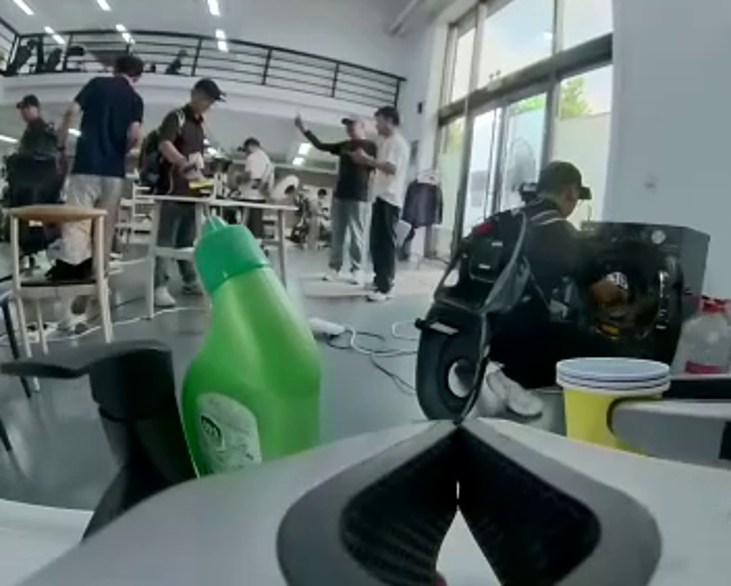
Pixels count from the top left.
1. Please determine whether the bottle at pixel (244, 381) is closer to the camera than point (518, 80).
Yes.
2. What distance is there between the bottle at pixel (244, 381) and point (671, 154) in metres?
2.47 meters.
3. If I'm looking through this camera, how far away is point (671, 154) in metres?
1.27 meters.
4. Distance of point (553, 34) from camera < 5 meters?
Yes.
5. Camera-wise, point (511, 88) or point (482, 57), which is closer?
Point (511, 88).
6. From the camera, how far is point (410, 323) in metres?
2.23 meters.
